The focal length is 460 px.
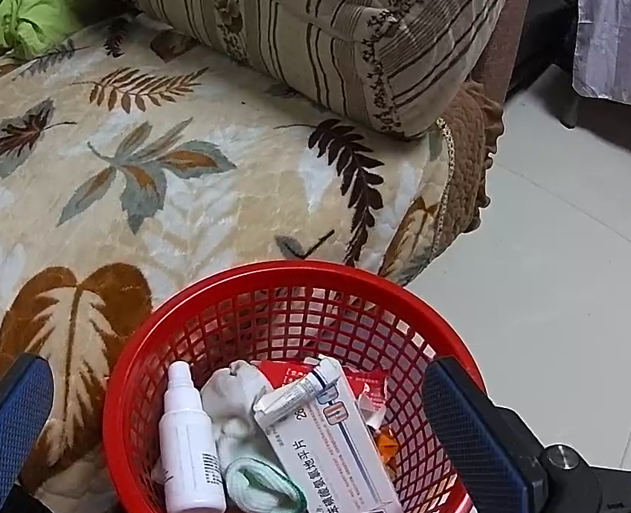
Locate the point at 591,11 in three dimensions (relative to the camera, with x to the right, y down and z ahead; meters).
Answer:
(1.025, -0.817, 1.231)

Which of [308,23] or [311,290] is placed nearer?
[311,290]

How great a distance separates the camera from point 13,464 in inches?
3.05

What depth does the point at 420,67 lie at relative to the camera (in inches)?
14.17

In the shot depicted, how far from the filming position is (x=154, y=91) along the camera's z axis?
49.8 centimetres

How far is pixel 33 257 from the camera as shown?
27.8 cm

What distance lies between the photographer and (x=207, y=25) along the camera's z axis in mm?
543

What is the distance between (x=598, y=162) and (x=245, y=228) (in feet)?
5.027

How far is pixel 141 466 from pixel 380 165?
329 millimetres

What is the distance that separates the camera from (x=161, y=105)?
47.1 centimetres

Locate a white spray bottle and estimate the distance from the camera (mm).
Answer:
(187, 456), 209 mm

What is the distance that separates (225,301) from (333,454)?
11.8 cm

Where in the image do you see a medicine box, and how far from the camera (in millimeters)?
(338,464), 241 millimeters

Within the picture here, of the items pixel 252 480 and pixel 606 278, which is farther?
pixel 606 278

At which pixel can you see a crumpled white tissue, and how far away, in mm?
(236, 399), 240 mm

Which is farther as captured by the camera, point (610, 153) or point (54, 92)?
point (610, 153)

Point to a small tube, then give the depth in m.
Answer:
[298, 385], 0.227 m

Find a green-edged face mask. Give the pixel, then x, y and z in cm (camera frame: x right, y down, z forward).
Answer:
(262, 482), at (-2.4, 12.1, 22.4)

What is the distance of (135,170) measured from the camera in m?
0.367

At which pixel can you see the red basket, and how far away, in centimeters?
(134, 383), 22.9 centimeters

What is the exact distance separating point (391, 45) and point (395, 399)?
27.7 cm

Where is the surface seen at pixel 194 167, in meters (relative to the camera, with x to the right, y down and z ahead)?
(-0.103, -0.076, 0.378)

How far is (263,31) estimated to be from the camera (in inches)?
18.33
